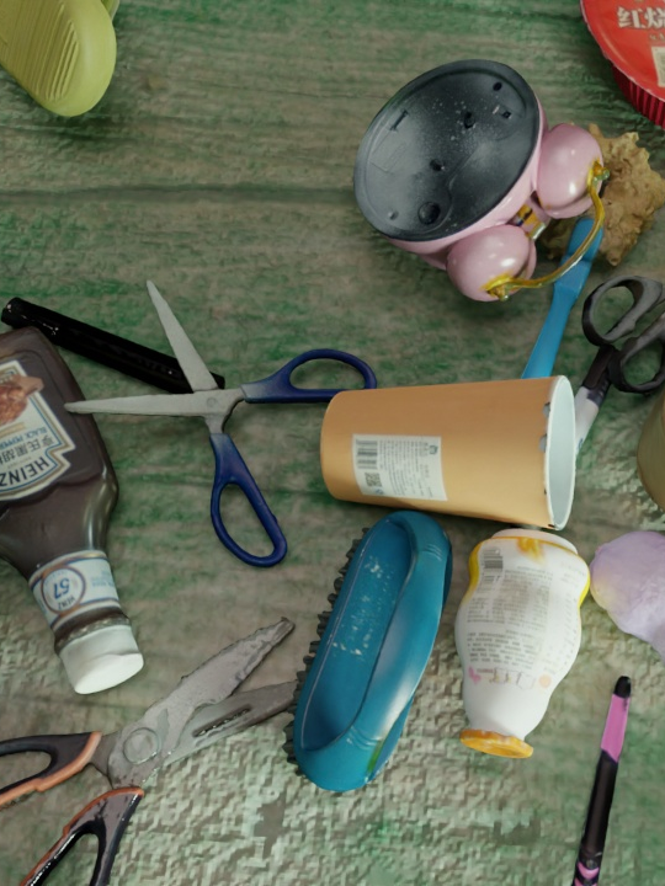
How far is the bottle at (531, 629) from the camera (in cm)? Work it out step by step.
Opposite edges: (532, 530), (499, 756)
True span parallel to the image plane ≈ 11.4 cm
Apparent span = √((532 - 499)² + (756 - 530)²) = 228 px
Focal length ≈ 1130 px
Depth = focal length · true span / apparent span = 1130 · 11.4 / 228 = 56.5 cm
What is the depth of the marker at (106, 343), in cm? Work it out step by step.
Opposite edges: (1, 310), (188, 382)
True span parallel to the image plane ≈ 11.3 cm
Apparent span = √((188 - 1)² + (382 - 310)²) = 200 px
Depth = focal length · true span / apparent span = 1130 · 11.3 / 200 = 63.8 cm
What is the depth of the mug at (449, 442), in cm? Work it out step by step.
Opposite edges: (320, 452), (577, 452)
True span parallel to the image plane ≈ 13.4 cm
Apparent span = 577 - 320 = 257 px
Depth = focal length · true span / apparent span = 1130 · 13.4 / 257 = 58.9 cm
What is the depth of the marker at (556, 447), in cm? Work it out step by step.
Opposite edges: (606, 343), (548, 528)
True span parallel to the image plane ≈ 10.9 cm
Apparent span = √((606 - 548)² + (528 - 343)²) = 194 px
Depth = focal length · true span / apparent span = 1130 · 10.9 / 194 = 63.5 cm
